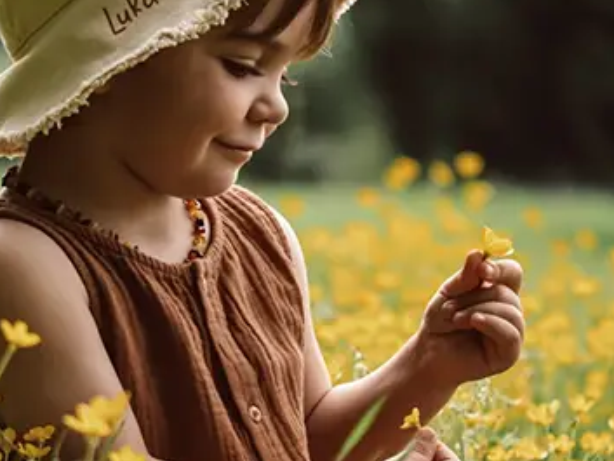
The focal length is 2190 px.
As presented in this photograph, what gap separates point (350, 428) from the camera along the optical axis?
3136 millimetres

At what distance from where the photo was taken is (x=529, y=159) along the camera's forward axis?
56.2 feet

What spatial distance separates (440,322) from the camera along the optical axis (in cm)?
301

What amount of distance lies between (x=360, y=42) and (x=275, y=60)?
1461 centimetres

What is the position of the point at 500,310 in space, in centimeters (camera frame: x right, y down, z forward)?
(26, 11, 296)

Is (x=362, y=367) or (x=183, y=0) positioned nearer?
(x=183, y=0)

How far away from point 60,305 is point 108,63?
12.1 inches

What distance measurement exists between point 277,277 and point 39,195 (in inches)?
16.2

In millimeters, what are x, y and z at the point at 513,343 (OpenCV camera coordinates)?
(275, 150, 2945)

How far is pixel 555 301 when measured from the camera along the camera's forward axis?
225 inches

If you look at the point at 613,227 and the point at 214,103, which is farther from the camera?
the point at 613,227

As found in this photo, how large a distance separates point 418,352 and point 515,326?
165 mm

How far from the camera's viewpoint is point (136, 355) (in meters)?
2.84

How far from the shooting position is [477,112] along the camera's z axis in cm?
1704

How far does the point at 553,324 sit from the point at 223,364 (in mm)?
1768

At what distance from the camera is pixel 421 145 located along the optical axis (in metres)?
17.4

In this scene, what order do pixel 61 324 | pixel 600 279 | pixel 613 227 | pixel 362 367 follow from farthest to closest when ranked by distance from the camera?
pixel 613 227
pixel 600 279
pixel 362 367
pixel 61 324

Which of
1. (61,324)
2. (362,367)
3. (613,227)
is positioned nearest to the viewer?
(61,324)

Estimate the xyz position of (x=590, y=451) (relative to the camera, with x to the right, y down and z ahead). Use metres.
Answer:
(0.49, 0.39, 3.88)

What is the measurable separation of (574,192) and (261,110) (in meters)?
12.9

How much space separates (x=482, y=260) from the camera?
2937 millimetres

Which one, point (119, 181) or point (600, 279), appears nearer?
point (119, 181)

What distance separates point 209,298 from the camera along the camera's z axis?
292cm
